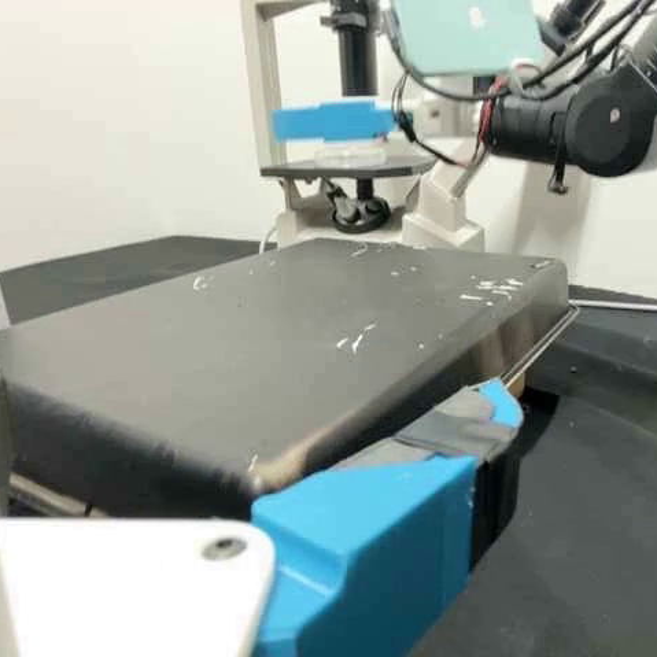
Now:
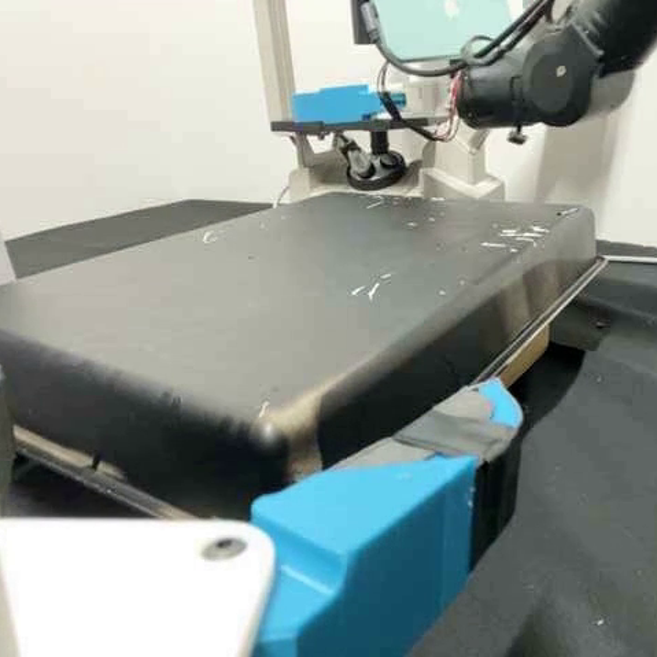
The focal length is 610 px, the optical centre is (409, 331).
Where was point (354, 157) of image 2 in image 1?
[340, 202]
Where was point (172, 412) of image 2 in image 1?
[166, 463]
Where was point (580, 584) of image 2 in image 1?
[550, 628]
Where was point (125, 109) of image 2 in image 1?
[116, 147]
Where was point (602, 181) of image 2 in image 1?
[578, 229]
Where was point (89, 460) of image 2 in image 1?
[82, 506]
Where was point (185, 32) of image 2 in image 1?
[178, 76]
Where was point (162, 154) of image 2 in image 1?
[151, 191]
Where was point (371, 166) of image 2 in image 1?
[356, 211]
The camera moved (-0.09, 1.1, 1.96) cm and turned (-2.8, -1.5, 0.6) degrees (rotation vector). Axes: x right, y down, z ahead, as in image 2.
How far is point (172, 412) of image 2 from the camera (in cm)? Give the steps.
In image 1: (166, 463)
Lens distortion: small
With the camera's turn undone = (166, 463) rotated by (2.8, 1.5, -0.6) degrees = (188, 433)
Shift in y = 433 - 412 = 21 px
Pixels from centre = 433 - 331 = 102 px
Depth = (focal length * move down - pixels from centre * move ahead) / shift = (610 * 1.1 - 102 * 1.96) / 21 = (671 - 199.92) / 21 = 471.08 / 21 = 22.4 cm
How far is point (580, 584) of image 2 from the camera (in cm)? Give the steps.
In image 1: (550, 628)
Lens distortion: small
With the camera's turn undone = (550, 628) rotated by (2.8, 1.5, -0.6) degrees = (567, 592)
Shift in x = 567 - 580 = -13 px
Pixels from centre = 567 - 409 = 158 px
Depth = (focal length * move right - pixels from centre * move ahead) / shift = (610 * (-0.09) - 158 * 1.96) / (-13) = (-54.9 - 309.68) / (-13) = -364.58 / (-13) = 28.0 cm
